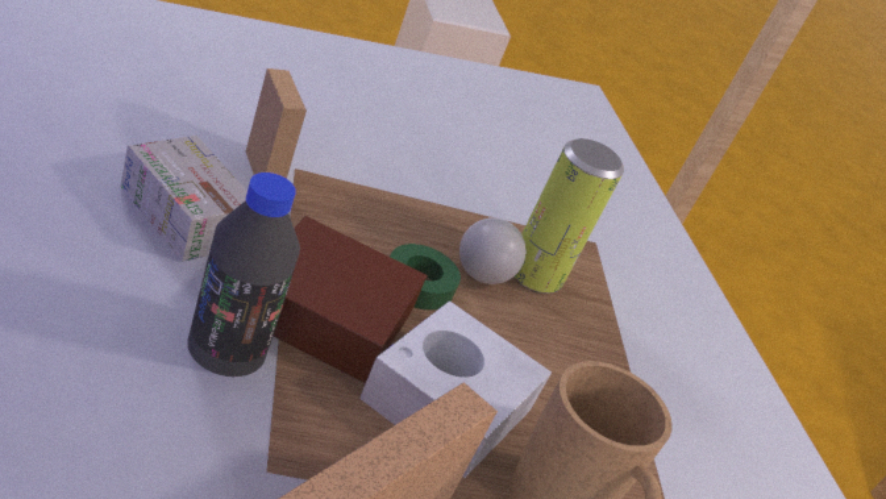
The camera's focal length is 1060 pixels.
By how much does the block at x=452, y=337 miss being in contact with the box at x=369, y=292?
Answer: Approximately 0.5 centimetres.
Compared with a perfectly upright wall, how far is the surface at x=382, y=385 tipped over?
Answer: Approximately 0 deg.
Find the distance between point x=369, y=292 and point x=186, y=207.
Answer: Approximately 15.4 centimetres.
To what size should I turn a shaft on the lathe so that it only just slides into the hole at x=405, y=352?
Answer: Approximately 1.1 centimetres.
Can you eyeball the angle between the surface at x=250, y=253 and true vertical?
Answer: Approximately 29 deg.
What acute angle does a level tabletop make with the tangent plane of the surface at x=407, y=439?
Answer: Approximately 0 deg.
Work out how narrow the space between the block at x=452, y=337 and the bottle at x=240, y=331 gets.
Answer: Approximately 7.4 centimetres.
